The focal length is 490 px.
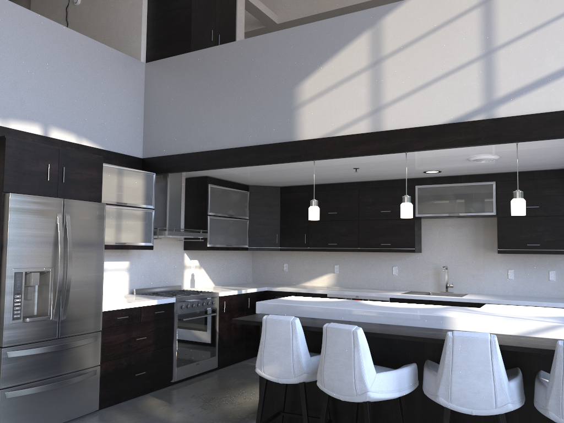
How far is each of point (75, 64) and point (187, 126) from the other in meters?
1.22

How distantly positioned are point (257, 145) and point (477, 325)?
2.58 m

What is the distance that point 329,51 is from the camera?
4433 millimetres

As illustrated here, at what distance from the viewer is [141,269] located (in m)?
5.48

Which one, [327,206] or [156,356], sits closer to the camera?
[156,356]

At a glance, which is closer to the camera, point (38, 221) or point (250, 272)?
point (38, 221)

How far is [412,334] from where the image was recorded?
3037 mm

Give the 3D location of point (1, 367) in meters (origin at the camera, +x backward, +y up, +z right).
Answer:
(-3.41, -1.04, -1.96)

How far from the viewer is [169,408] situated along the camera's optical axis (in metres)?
4.23

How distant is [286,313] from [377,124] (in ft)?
5.78

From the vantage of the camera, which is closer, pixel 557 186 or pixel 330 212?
pixel 557 186

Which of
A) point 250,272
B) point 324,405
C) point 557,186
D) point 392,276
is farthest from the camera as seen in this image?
point 250,272

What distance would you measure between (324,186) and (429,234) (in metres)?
1.49

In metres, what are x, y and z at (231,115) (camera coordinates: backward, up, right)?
(-4.93, 1.05, -0.51)

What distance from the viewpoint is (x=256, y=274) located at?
741cm

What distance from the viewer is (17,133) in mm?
4215

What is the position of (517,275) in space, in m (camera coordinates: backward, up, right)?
(-5.66, -0.66, 2.73)

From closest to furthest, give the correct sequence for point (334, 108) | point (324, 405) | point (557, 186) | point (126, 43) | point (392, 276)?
point (324, 405), point (334, 108), point (557, 186), point (126, 43), point (392, 276)

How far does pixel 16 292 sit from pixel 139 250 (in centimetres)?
199

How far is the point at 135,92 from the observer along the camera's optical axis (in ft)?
17.8

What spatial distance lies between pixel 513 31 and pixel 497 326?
2211mm

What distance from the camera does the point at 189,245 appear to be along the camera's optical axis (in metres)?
6.06

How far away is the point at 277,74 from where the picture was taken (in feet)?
15.4
